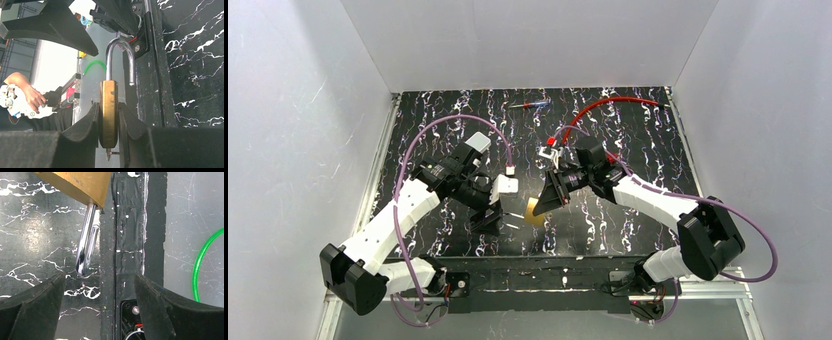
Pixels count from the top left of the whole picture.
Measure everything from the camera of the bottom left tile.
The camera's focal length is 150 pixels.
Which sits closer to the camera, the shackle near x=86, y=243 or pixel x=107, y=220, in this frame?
the shackle near x=86, y=243
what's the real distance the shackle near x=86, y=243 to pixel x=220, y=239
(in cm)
42.6 cm
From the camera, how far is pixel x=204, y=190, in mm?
385 mm
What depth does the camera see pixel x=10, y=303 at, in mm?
71 mm
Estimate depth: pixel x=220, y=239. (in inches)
16.3 in
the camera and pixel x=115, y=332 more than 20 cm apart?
yes
